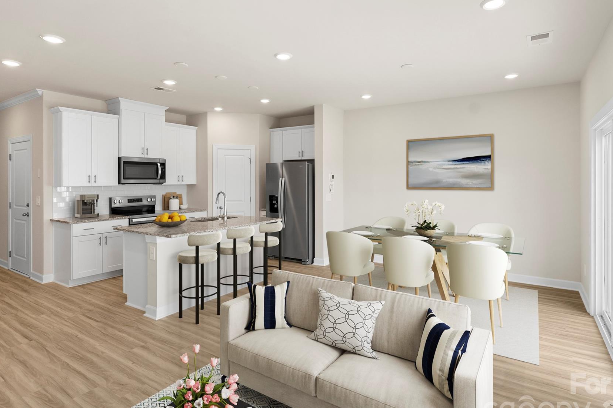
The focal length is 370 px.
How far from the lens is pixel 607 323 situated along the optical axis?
11.0 ft

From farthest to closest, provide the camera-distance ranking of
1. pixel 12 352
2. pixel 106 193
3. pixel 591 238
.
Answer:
pixel 106 193
pixel 591 238
pixel 12 352

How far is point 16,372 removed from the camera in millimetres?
2801

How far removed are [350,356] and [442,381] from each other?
22.2 inches

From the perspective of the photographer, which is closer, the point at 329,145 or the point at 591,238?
the point at 591,238

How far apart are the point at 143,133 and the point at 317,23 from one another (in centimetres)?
407

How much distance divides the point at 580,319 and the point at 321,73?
374 cm

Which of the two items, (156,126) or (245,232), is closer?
(245,232)

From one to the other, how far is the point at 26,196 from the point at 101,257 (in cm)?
147

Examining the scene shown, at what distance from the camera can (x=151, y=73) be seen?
4.14 metres

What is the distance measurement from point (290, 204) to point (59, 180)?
3338mm

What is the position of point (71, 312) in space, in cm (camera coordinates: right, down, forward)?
(-252, 116, 402)

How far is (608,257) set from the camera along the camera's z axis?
3.29m

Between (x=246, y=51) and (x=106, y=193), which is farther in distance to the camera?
(x=106, y=193)

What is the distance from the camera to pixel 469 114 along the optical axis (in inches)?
204

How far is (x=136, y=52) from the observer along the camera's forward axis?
3.45 m

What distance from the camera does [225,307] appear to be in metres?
2.49

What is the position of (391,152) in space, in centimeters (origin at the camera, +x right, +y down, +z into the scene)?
(138, -84, 588)

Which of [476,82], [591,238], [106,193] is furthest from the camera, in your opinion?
[106,193]

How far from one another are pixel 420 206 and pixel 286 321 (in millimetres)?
3439

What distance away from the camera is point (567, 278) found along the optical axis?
185 inches

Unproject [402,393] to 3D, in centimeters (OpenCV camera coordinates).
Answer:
(47, 93, 183)

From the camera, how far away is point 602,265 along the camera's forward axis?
3.55 metres
